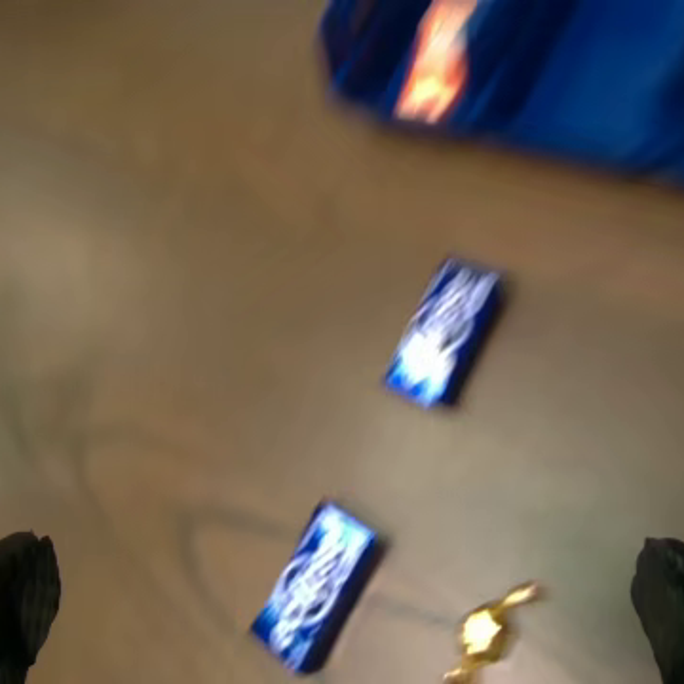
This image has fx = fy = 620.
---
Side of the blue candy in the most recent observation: right.
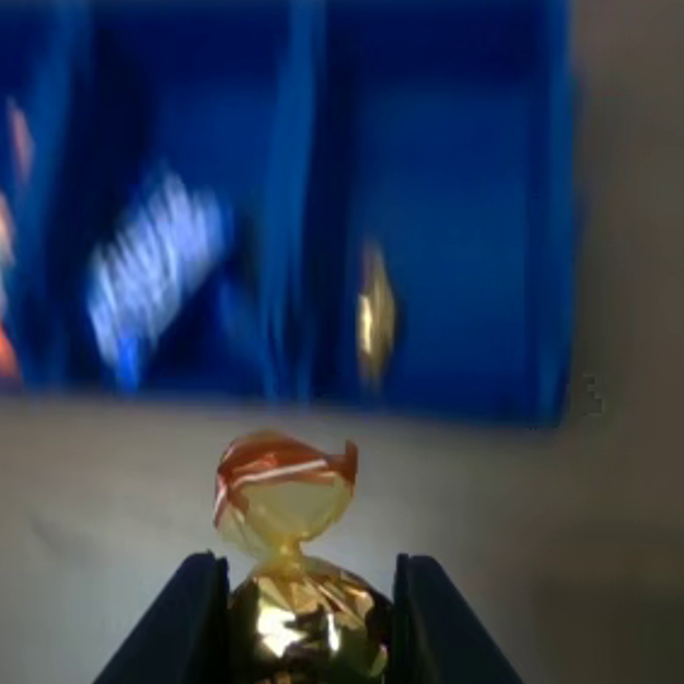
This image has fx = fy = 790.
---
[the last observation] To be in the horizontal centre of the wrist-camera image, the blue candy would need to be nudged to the right.
